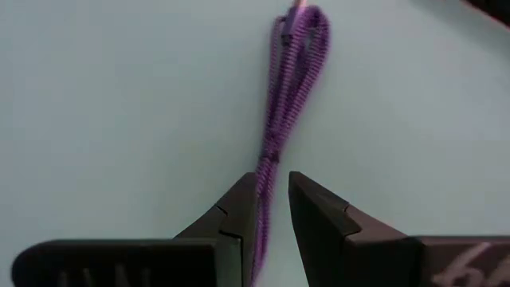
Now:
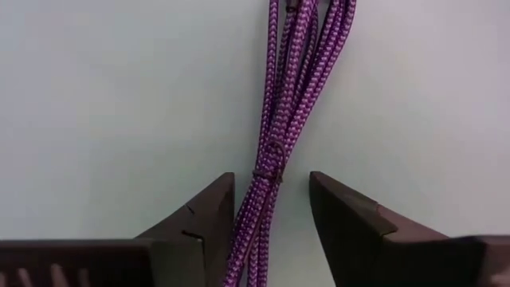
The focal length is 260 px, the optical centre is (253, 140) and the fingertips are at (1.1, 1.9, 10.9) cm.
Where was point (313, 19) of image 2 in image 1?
[301, 50]
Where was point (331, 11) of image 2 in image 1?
[312, 44]
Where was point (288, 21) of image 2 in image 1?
[283, 53]
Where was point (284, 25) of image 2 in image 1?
[280, 55]
